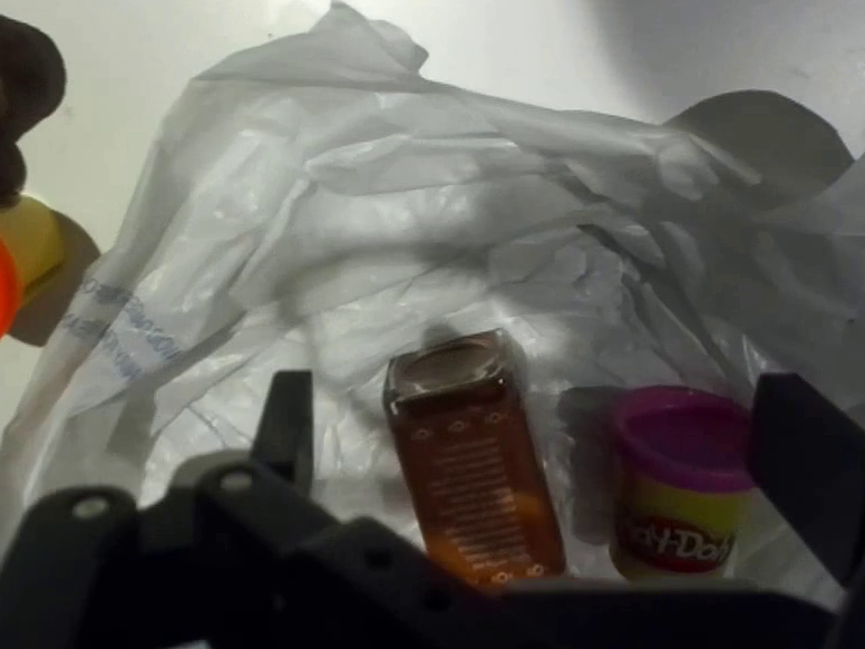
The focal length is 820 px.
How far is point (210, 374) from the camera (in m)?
0.29
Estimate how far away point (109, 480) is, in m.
0.30
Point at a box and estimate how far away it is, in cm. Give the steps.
Location: (475, 467)
Endpoints: (406, 481), (535, 449)
Size in the image = sqrt((535 - 406)^2 + (481 - 449)^2) = 133 px
Actual size: about 4.2 cm
Distance from the camera = focal length * actual size / size in the image = 820 * 4.2 / 133 = 25.9 cm
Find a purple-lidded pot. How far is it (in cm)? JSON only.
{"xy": [679, 488], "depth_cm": 24.9}
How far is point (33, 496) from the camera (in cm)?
25.4
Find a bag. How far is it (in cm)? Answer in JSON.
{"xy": [445, 162], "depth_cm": 25.4}
